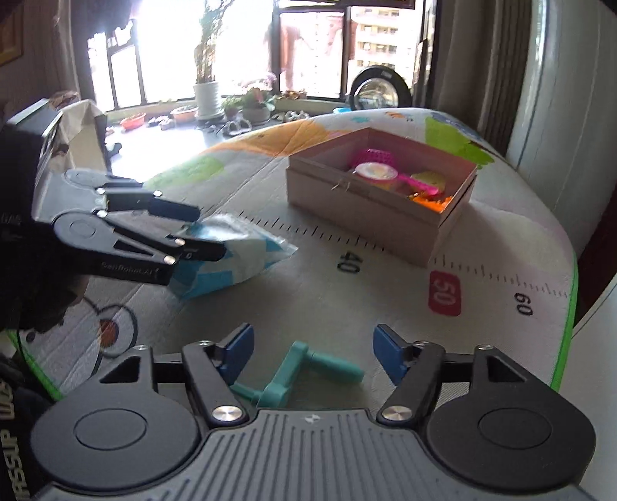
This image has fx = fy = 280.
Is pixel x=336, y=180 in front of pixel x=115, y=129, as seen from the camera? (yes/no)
yes
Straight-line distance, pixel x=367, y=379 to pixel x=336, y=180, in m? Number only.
0.201
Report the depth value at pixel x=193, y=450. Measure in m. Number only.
0.042
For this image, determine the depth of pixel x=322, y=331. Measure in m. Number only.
0.232
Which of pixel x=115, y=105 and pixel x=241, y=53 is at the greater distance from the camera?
pixel x=115, y=105
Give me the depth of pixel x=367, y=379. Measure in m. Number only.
0.197
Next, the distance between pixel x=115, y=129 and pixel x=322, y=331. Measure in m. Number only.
3.854
